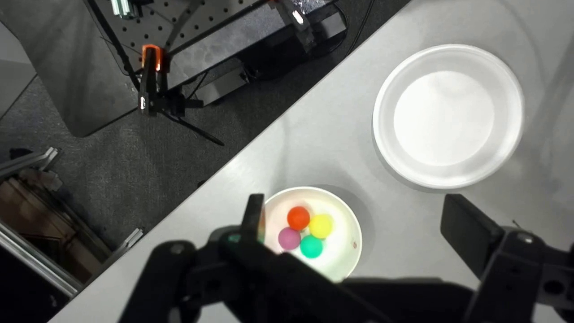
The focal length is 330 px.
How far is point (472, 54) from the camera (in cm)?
49.0
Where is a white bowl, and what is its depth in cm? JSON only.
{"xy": [344, 228], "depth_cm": 54.7}
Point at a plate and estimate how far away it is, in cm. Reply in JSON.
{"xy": [444, 119], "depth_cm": 52.9}
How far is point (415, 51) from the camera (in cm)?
52.3
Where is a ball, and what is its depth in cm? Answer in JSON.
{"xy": [298, 218], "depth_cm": 54.4}
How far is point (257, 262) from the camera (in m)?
0.097
